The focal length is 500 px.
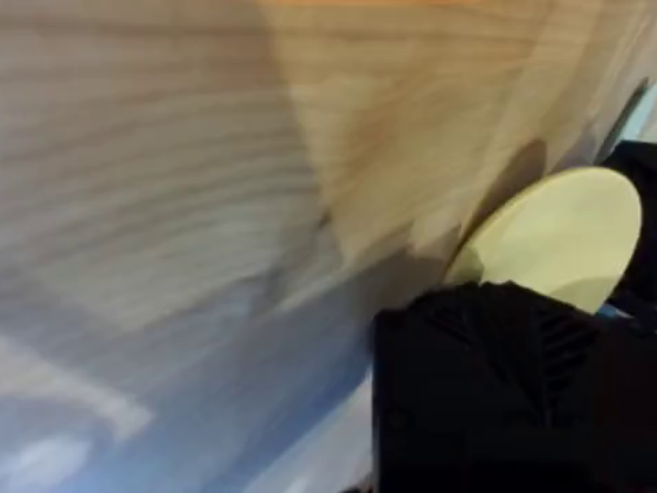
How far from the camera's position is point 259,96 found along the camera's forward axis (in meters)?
0.07

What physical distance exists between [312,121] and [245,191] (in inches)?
0.66

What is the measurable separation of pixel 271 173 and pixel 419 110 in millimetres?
46

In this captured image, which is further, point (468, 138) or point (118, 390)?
point (468, 138)

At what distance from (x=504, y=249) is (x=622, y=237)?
6.1 cm

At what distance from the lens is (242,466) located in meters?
0.13

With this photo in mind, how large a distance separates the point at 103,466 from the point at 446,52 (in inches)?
4.12

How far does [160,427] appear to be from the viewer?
93 millimetres

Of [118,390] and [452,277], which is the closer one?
[118,390]

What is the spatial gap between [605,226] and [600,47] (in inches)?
3.23

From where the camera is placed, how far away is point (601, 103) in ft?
0.95

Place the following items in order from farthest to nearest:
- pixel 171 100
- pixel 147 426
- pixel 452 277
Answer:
pixel 452 277
pixel 147 426
pixel 171 100

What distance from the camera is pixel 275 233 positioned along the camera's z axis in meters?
0.09

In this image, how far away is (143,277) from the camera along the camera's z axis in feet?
0.24

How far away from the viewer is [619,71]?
0.28 m

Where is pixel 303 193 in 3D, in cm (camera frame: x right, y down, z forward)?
(-0.5, -1.0, 9.2)

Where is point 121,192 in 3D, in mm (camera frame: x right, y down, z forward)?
(-25, -7, 62)

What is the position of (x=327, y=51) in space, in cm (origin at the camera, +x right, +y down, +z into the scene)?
(0.0, -3.1, 7.9)

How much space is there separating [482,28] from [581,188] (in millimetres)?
102

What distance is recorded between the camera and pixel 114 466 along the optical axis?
88 mm

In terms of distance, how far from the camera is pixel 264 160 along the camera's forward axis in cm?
8.0

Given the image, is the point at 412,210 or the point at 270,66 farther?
the point at 412,210

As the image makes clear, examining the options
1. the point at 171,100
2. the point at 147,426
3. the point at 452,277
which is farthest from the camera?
the point at 452,277
